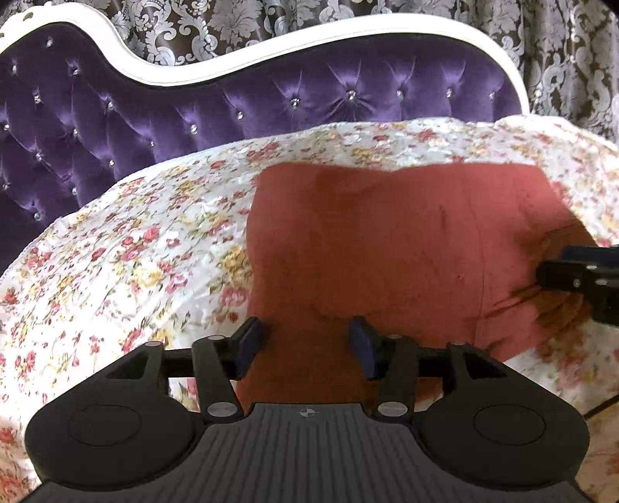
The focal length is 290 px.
the spot at pixel (x=123, y=465)/the floral bedspread @ (x=135, y=252) closer to camera: The spot at pixel (x=123, y=465).
rust-red pants position in the image: (x=387, y=240)
